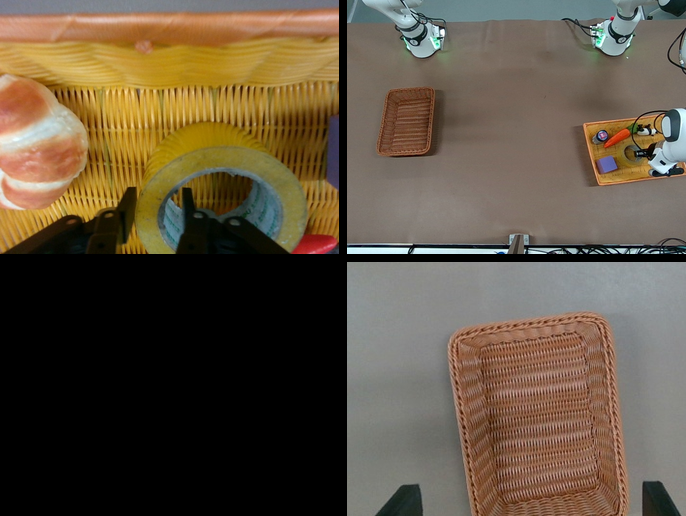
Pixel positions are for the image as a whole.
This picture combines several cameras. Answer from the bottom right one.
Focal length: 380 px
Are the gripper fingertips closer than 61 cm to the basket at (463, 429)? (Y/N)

Y

